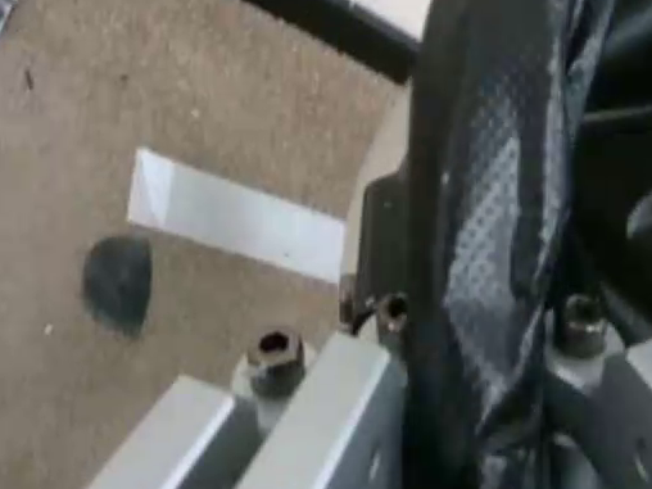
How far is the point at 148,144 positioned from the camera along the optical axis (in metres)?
0.554

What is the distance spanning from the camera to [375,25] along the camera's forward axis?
25.99 inches

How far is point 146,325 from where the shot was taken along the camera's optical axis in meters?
0.513

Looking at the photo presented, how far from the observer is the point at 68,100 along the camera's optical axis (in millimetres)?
528

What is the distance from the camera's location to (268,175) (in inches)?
23.78

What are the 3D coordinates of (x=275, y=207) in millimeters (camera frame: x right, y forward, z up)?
(-45, 598, 27)

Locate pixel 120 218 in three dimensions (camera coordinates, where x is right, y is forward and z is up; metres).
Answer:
(-0.163, 0.525, 0.016)

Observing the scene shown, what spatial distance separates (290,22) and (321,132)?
0.096 m

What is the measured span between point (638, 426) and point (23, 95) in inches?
20.52

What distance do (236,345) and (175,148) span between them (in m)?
0.141

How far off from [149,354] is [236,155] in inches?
6.29

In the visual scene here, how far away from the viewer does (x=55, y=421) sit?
46.9 cm

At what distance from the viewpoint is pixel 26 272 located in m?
0.482

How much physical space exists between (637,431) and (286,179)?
53.9cm

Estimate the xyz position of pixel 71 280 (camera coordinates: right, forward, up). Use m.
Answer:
(-0.188, 0.495, -0.019)

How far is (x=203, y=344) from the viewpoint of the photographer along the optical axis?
530 mm

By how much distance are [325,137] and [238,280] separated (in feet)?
0.518

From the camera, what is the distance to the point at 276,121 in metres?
0.626
